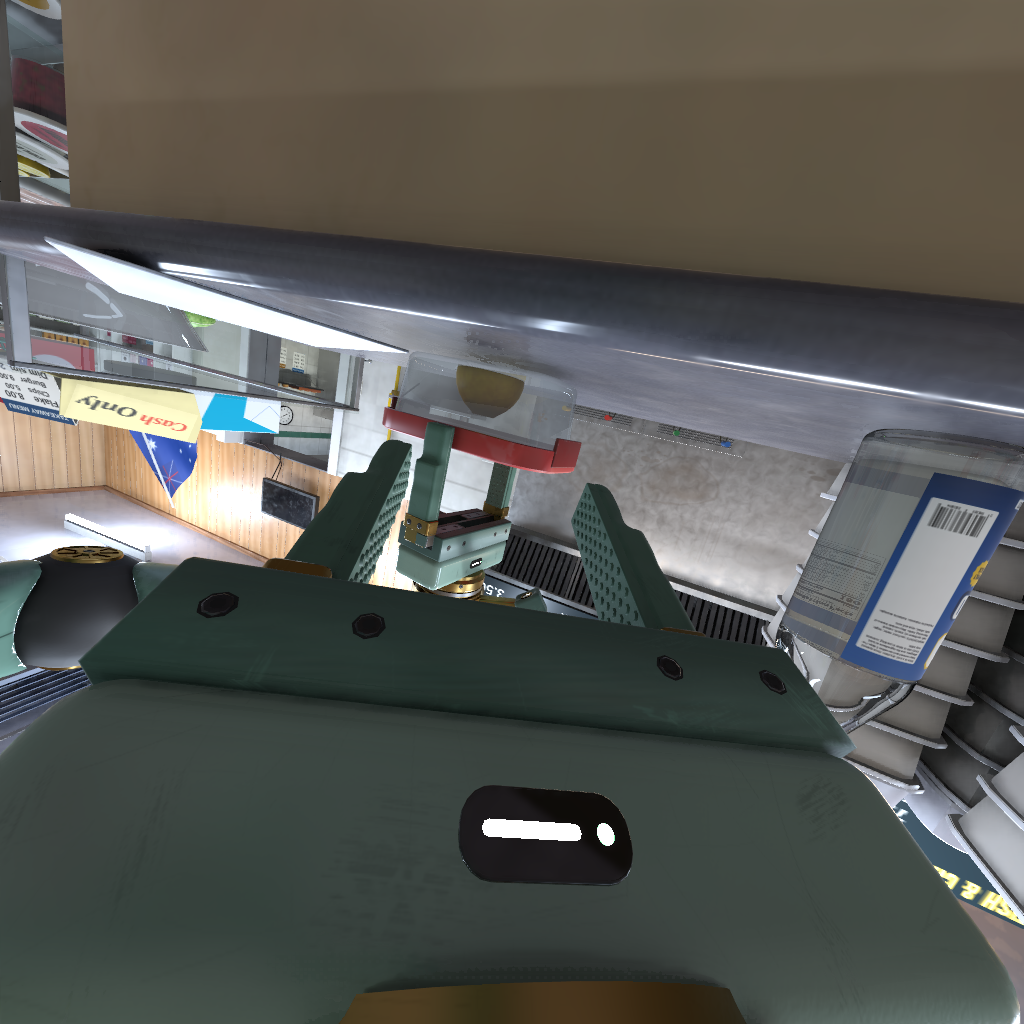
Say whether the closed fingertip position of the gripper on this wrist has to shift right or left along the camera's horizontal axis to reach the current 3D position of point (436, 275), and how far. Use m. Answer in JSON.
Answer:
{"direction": "left", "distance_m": 0.031}

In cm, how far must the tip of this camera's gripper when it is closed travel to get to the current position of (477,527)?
19.4

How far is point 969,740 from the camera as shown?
0.357 meters

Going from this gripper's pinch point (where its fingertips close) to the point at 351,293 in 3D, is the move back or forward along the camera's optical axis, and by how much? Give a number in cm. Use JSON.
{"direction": "forward", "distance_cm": 5.8}

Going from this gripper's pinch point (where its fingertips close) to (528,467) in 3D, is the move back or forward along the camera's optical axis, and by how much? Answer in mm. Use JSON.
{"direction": "forward", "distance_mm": 115}

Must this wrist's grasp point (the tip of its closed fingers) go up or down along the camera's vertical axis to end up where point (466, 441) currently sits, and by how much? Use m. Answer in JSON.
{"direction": "up", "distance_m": 0.042}

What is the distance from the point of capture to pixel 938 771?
0.377m

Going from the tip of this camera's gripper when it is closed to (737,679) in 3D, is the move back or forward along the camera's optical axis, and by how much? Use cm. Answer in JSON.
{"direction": "back", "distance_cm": 8.5}

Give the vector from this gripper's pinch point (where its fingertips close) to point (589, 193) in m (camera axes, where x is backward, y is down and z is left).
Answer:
(-0.067, -0.174, -0.051)

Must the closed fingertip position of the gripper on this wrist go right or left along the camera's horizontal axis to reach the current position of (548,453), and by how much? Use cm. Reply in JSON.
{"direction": "right", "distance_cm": 3.2}

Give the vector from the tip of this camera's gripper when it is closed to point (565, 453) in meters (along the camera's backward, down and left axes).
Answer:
(-0.138, -0.034, -0.047)

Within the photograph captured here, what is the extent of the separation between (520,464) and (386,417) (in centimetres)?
13.4

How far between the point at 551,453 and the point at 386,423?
5.81 inches

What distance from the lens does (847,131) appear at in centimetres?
17.8

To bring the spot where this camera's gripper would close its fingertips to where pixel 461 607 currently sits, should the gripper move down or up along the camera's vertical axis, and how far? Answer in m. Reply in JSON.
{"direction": "down", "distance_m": 0.027}

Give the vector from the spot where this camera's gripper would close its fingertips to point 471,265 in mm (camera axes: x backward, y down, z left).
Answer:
(-27, -106, 13)

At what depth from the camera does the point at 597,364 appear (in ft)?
0.726

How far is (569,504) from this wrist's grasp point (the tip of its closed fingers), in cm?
231.8

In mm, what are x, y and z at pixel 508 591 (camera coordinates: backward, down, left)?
(-1713, 360, 16)
